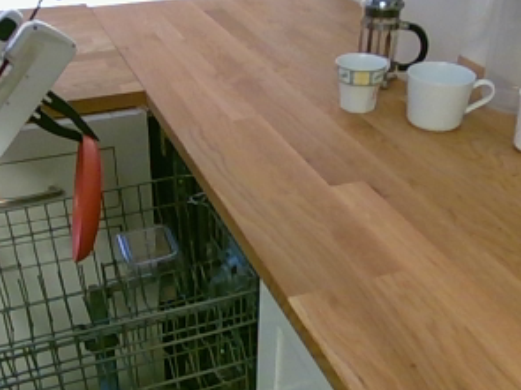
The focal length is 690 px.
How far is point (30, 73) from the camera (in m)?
0.939
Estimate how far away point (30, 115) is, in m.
0.965
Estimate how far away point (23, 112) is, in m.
0.954
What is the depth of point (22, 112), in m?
0.953
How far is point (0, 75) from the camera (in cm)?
91.5
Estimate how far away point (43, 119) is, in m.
0.973
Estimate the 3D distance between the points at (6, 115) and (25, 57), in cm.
8.4
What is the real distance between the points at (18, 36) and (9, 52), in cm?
2.4
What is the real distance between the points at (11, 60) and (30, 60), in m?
0.026
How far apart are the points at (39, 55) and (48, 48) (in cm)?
1.5
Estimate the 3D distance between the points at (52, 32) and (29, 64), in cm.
5.4
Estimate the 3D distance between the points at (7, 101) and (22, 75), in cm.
4.1
